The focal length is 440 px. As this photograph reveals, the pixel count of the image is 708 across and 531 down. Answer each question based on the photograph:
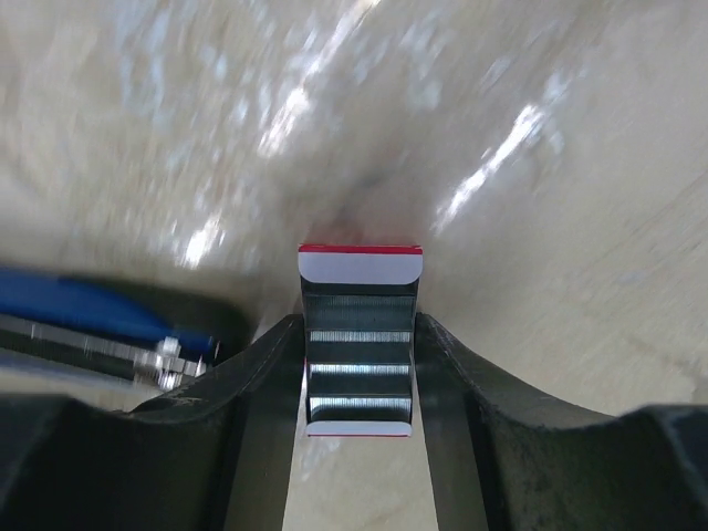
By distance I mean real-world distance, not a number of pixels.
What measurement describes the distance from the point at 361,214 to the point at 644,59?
0.310 feet

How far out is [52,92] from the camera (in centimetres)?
12.6

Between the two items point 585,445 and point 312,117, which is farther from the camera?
point 312,117

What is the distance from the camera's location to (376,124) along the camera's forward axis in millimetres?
131

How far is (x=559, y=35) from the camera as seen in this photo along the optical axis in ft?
0.403

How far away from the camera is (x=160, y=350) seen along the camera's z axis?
0.405 ft

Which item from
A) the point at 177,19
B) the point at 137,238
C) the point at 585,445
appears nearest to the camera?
the point at 585,445

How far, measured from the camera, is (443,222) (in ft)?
0.463

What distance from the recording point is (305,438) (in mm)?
170

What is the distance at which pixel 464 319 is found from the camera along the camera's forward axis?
153 mm

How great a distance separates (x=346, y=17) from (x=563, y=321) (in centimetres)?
12.2

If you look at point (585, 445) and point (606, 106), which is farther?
point (606, 106)

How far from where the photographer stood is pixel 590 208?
140 millimetres

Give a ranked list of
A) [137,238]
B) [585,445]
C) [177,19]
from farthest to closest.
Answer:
[137,238] > [177,19] > [585,445]

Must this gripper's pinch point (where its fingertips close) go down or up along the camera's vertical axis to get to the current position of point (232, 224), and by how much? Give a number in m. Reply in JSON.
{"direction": "up", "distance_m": 0.033}

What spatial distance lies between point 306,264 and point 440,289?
4.7 cm

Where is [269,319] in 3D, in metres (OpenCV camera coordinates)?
(-0.033, 0.016, 0.152)

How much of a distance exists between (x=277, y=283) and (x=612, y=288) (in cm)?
11.6

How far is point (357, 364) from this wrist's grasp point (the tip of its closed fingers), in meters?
0.014

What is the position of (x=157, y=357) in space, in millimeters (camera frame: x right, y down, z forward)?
(-58, 24, 123)

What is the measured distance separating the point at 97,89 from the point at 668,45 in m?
0.166

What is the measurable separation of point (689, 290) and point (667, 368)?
0.032 meters

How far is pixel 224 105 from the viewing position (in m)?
0.128

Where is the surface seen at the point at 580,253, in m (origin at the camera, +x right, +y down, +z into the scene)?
(0.073, -0.006, 0.146)

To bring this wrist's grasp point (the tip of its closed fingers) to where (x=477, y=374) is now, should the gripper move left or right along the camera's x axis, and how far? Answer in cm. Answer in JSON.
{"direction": "right", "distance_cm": 2.5}

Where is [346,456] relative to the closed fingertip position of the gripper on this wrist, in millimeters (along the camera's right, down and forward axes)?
(-5, 56, 24)

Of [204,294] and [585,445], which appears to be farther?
[204,294]
